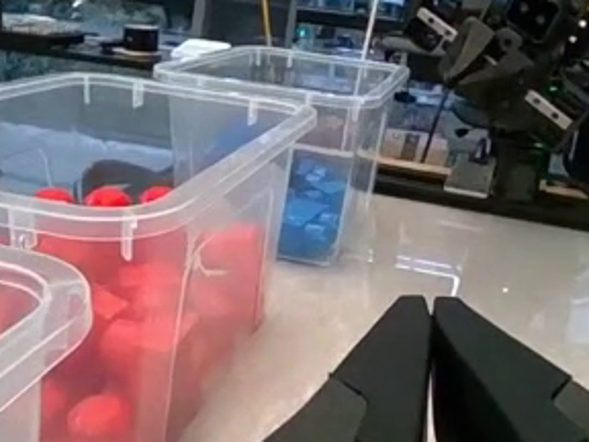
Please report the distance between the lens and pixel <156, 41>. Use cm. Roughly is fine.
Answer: 215 centimetres
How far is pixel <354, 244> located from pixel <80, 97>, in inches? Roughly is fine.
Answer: 10 inches
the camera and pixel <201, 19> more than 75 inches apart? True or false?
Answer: true
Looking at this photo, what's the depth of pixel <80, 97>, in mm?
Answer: 477 millimetres
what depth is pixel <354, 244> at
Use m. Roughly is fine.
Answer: 0.61 metres
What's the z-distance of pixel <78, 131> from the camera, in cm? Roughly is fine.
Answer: 48 centimetres
